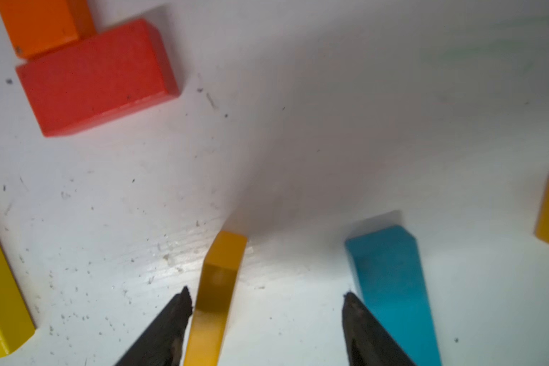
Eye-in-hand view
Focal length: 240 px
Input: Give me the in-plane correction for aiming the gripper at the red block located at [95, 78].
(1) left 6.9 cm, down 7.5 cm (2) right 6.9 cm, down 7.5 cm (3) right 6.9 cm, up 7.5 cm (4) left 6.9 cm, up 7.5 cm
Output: (4) left 6.9 cm, up 7.5 cm
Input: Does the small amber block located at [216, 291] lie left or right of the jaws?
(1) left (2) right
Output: (1) left
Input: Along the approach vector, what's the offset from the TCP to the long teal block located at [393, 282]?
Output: 1.6 cm
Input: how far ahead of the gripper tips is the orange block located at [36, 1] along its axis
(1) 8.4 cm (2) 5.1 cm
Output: (2) 5.1 cm
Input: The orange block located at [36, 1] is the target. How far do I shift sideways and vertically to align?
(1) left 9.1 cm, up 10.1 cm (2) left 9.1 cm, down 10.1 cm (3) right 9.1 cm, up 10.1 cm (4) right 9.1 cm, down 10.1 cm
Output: (1) left 9.1 cm, up 10.1 cm
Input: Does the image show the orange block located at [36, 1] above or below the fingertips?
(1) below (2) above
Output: (2) above
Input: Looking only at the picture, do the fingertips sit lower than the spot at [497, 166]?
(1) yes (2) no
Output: (1) yes
